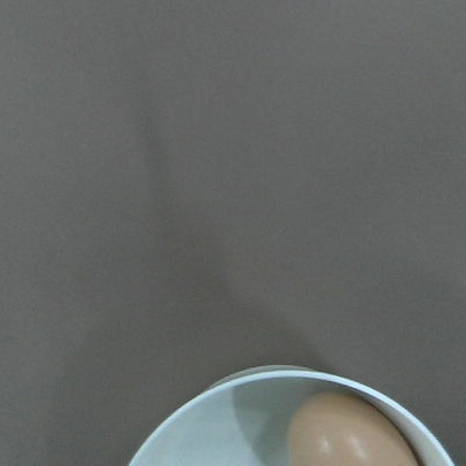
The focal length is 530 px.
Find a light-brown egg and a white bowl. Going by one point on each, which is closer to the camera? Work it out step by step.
Light-brown egg: at (335, 430), depth ~ 18.8 cm
White bowl: at (233, 425), depth ~ 21.4 cm
Comparison: 18.8 < 21.4
Closer to the camera: light-brown egg
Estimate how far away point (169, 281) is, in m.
0.221
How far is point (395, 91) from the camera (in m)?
0.223
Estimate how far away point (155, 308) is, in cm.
22.1
